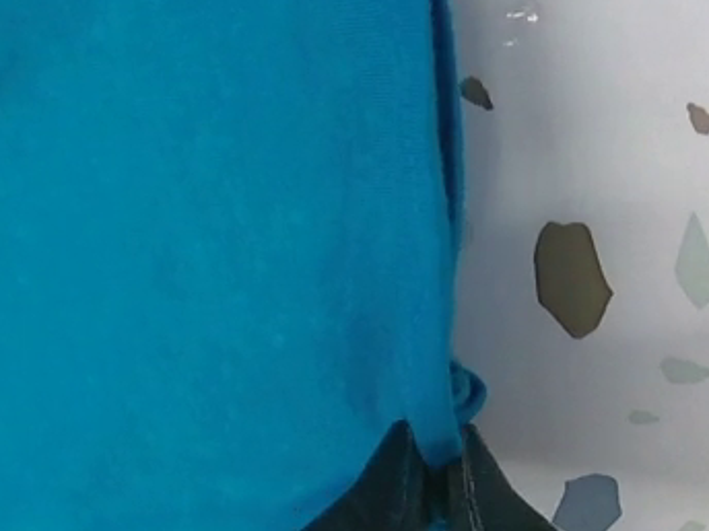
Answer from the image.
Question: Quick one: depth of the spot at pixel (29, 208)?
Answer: Roughly 0.159 metres

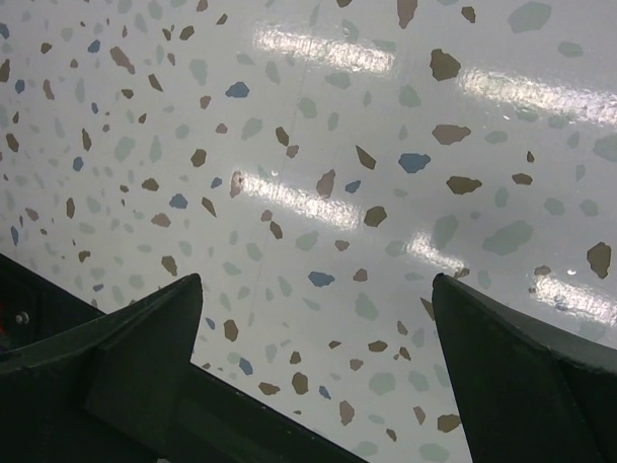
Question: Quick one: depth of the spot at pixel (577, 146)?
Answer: Roughly 0.203 metres

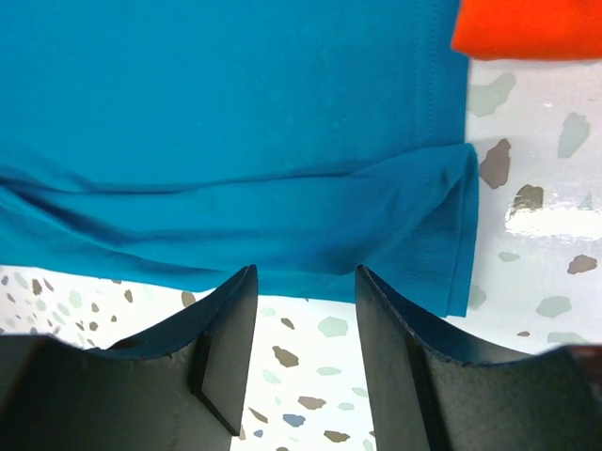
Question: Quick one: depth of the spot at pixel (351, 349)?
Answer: Roughly 0.223 metres

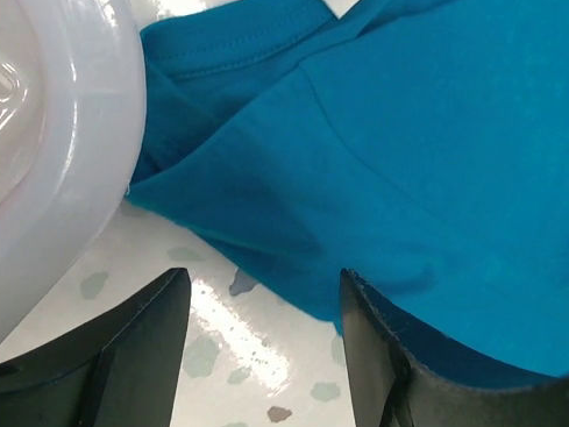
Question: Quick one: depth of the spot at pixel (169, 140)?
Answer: Roughly 0.156 metres

